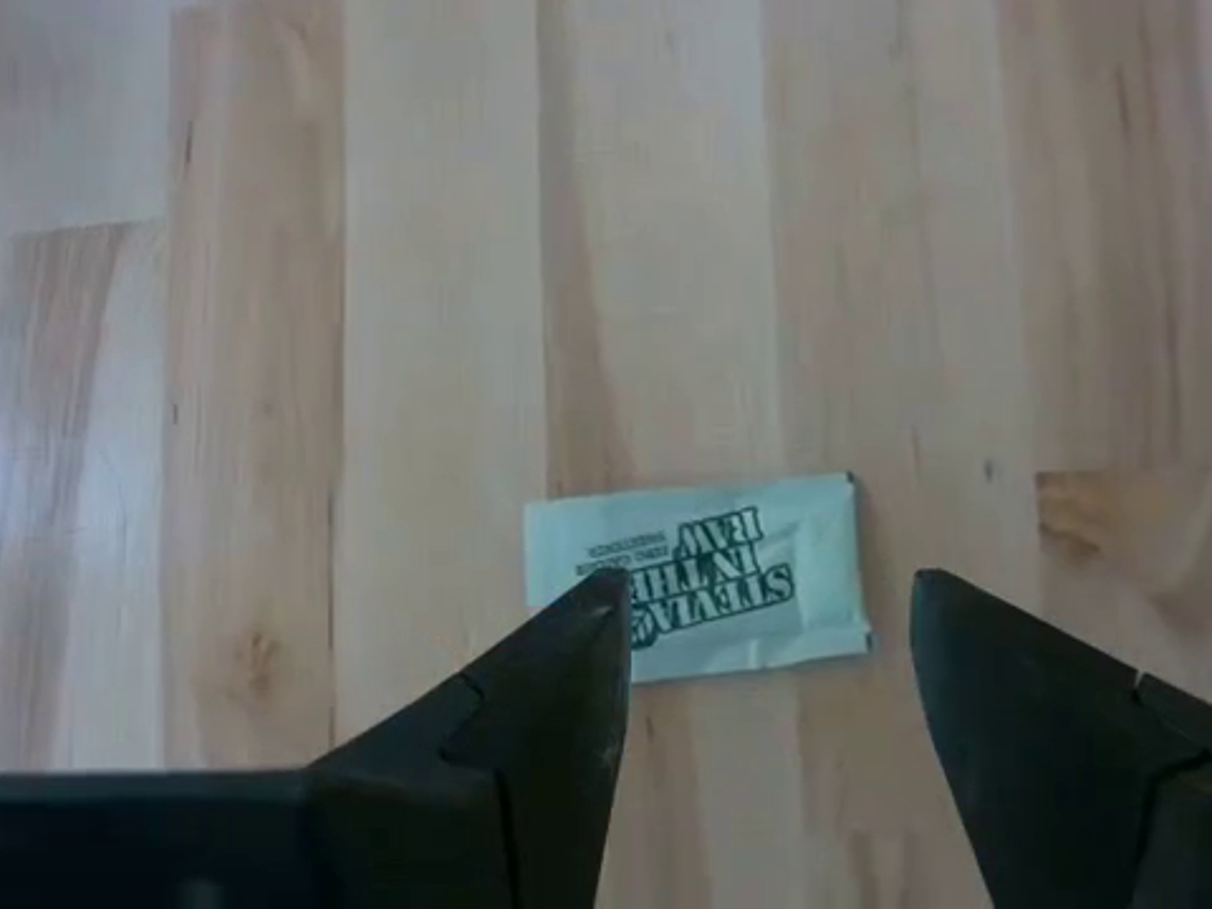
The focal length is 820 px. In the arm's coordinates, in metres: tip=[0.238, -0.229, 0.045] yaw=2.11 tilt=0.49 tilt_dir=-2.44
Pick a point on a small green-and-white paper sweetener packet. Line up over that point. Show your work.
Small green-and-white paper sweetener packet: pixel (733, 554)
Spot straight below the gripper: (774, 597)
Error right in the picture ≈ -0.008 m
Error up in the picture ≈ 0.007 m
Picture right, in the arm's axes = (cos(yaw), sin(yaw)) = (cos(2.11), sin(2.11)) = (-0.513, 0.858)
Picture up, in the arm's axes = (-sin(yaw), cos(yaw)) = (-0.858, -0.513)
Move = error right · picture right + error up · picture up = -0.008 · (-0.513, 0.858) + 0.007 · (-0.858, -0.513) = (-0.002, -0.010) m
Goal = tip + move = (0.238, -0.229) + (-0.002, -0.010) = (0.236, -0.239) m
Length of the move = √((-0.002)² + (-0.010)²) = 0.010 m
Lined up to begin with (within 0.02 m)? 0.010 < 0.02, so yes
